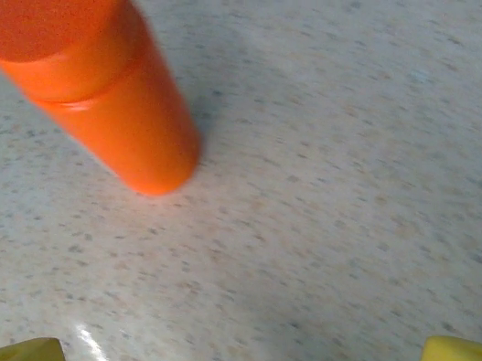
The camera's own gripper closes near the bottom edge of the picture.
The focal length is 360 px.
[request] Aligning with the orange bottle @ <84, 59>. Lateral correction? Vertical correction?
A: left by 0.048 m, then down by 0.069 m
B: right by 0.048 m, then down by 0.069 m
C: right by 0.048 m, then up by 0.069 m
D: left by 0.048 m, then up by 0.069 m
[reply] D: left by 0.048 m, then up by 0.069 m
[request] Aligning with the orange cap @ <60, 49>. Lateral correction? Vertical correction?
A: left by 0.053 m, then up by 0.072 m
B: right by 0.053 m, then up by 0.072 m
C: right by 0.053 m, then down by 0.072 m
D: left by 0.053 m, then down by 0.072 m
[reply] A: left by 0.053 m, then up by 0.072 m
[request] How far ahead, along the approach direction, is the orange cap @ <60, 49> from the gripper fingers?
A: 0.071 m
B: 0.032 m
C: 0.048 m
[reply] C: 0.048 m
